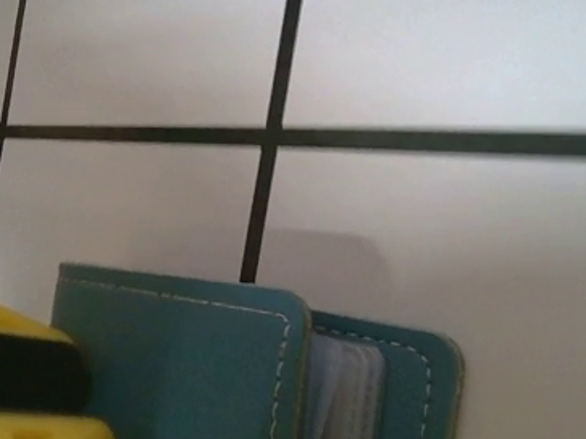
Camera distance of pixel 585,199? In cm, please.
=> About 8.6 centimeters
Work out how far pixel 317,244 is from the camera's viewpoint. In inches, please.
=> About 4.3 inches
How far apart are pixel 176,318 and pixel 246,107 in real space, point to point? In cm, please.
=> About 4.4 centimeters
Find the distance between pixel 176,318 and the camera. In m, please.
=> About 0.105 meters
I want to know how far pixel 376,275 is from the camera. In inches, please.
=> About 4.0 inches
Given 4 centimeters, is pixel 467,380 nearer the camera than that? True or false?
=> False
